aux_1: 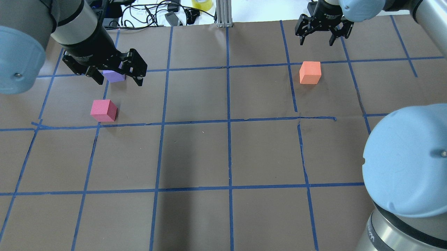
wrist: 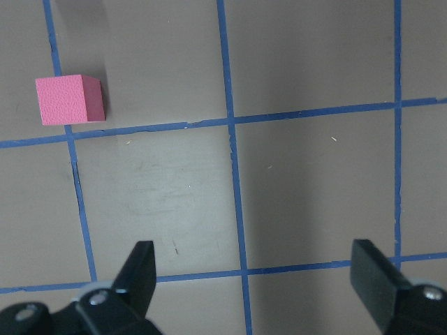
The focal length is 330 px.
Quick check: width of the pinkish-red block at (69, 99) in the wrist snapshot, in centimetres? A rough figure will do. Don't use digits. Eight centimetres
